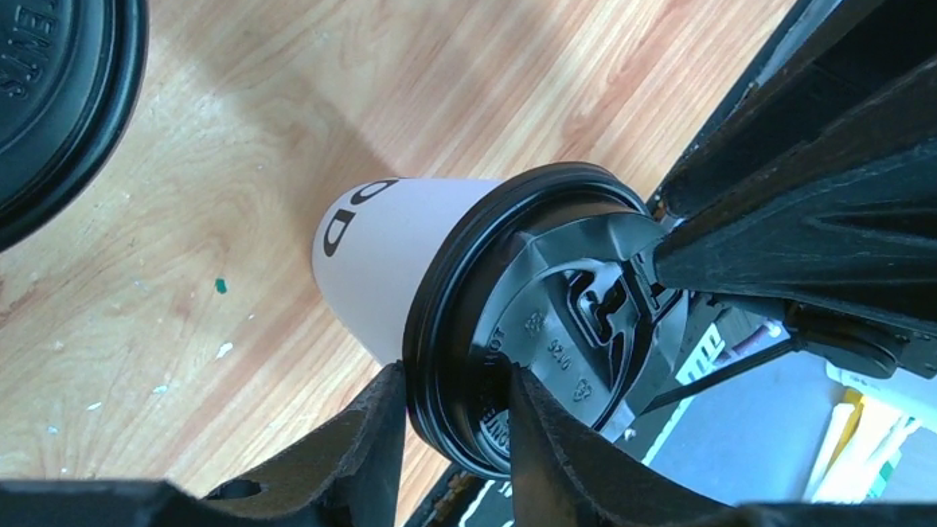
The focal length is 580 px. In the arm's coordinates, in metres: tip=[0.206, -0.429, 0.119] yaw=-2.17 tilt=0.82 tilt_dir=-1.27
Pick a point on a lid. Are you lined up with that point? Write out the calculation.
Lid: at (10, 54)
Where the gripper would land if lowered straight down: (456, 376)
Offset right in the image ≈ -0.081 m
Offset up in the image ≈ 0.068 m
Image right, in the arm's axes = (cos(yaw), sin(yaw)) = (cos(-2.17), sin(-2.17)) = (-0.564, -0.826)
Image up, in the arm's axes = (-sin(yaw), cos(yaw)) = (0.826, -0.564)
Move = offset right · image right + offset up · image up = -0.081 · (-0.564, -0.826) + 0.068 · (0.826, -0.564) = (0.102, 0.029) m
Target = tip + move = (0.206, -0.429) + (0.102, 0.029) = (0.308, -0.400) m
Distance to move = √(0.102² + 0.029²) = 0.106 m
Lined up (within 0.02 m)? 0.106 ≥ 0.02, so no
